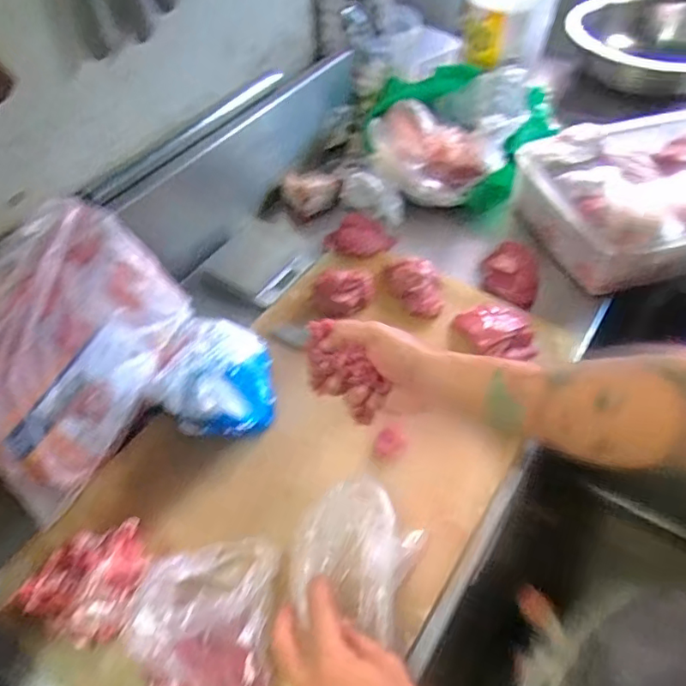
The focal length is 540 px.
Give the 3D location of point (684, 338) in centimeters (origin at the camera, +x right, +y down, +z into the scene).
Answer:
(50.5, -0.7, 80.3)

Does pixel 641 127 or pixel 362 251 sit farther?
pixel 641 127

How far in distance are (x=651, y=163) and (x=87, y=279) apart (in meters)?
0.829

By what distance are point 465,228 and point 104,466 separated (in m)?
0.600

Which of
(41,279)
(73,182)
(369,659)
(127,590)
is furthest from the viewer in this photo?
(73,182)

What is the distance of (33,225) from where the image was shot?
56.0 cm

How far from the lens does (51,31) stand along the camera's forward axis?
1.705 feet

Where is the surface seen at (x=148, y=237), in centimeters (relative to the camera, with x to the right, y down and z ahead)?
(-26.1, -14.1, 73.1)

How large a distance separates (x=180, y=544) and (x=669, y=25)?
1447 millimetres

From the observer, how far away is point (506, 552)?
2.067ft

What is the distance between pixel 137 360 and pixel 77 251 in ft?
0.431

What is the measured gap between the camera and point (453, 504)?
1.780ft

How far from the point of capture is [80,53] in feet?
1.812

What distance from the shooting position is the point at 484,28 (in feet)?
3.537

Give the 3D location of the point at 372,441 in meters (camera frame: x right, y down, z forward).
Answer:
(0.031, 0.104, 0.573)

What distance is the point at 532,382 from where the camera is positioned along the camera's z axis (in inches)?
17.56

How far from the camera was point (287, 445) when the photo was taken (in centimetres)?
58.7

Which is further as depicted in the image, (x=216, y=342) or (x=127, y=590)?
(x=216, y=342)

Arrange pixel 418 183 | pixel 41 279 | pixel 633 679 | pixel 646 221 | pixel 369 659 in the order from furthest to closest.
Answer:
pixel 418 183
pixel 646 221
pixel 41 279
pixel 369 659
pixel 633 679

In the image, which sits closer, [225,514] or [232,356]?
[225,514]

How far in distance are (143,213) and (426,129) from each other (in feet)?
1.434

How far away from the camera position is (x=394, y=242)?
2.642 ft

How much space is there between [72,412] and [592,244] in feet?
2.131
